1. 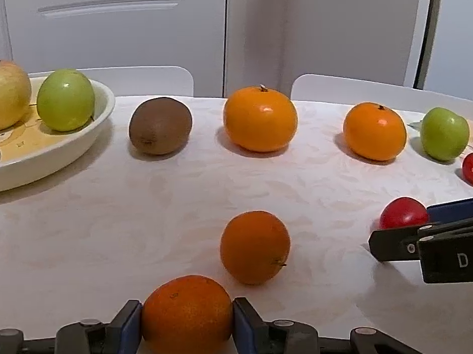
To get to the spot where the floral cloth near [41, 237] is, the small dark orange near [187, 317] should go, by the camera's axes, 9.2 cm left, 2.6 cm up and 8.8 cm forward.
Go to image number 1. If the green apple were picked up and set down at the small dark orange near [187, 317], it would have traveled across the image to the right.
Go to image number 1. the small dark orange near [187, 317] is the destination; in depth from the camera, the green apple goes closer
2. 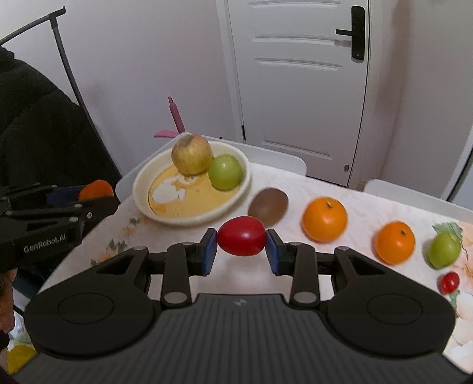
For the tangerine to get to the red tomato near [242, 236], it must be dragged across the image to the left.
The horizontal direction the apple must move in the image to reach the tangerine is right.
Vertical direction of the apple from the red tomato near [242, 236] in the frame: up
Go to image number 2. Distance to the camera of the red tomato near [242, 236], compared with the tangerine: closer.
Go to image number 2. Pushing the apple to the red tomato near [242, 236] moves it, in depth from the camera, closer
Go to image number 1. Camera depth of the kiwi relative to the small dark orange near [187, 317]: farther.
